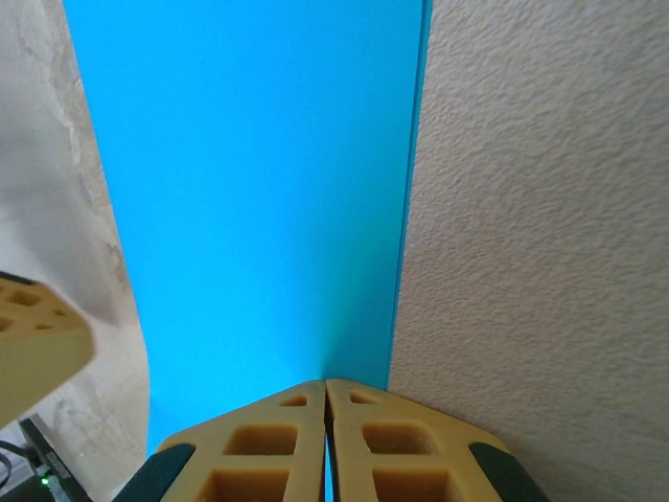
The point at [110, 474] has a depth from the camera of 11in.
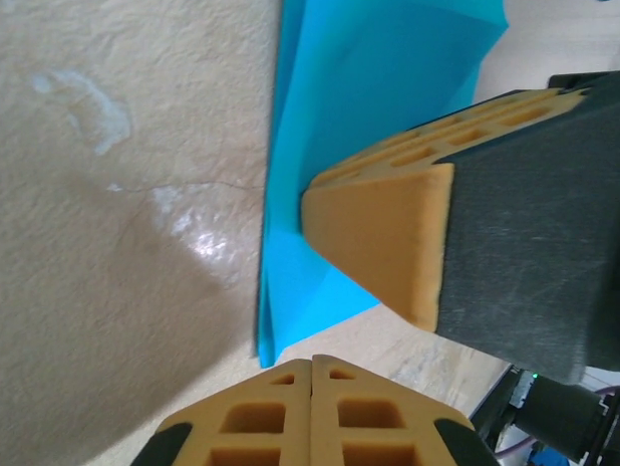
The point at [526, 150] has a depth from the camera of 3in.
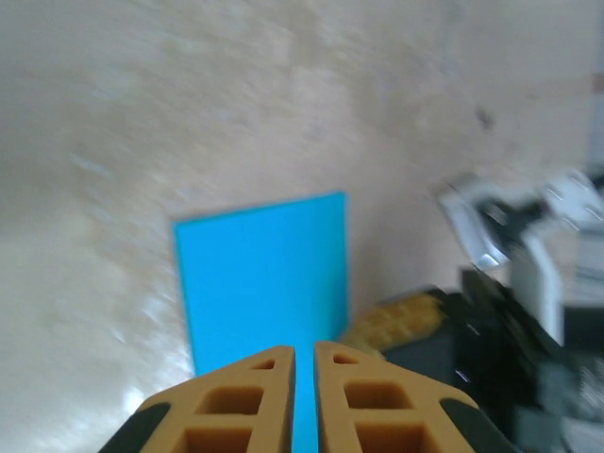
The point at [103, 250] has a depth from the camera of 5in.
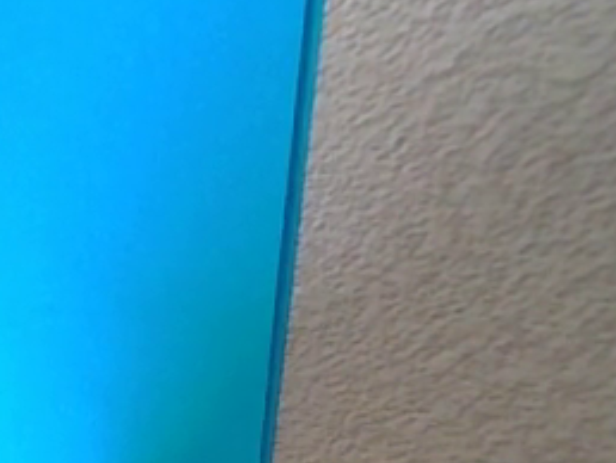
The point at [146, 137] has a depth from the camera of 3in.
